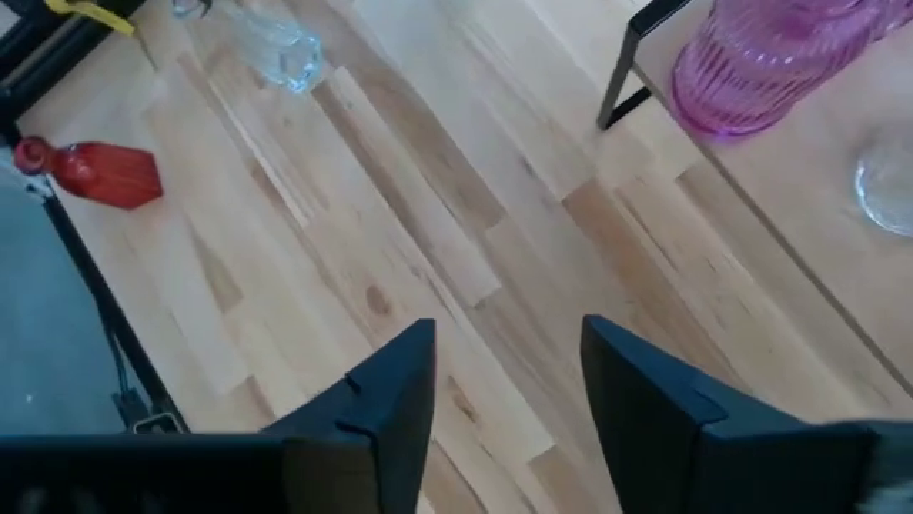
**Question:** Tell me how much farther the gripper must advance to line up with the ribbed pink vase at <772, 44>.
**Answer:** approx. 10.0 centimetres

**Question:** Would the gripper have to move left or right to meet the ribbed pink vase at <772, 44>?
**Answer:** right

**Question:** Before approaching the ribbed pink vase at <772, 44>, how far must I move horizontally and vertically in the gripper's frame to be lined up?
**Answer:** right: 10.8 centimetres, up: 7.0 centimetres

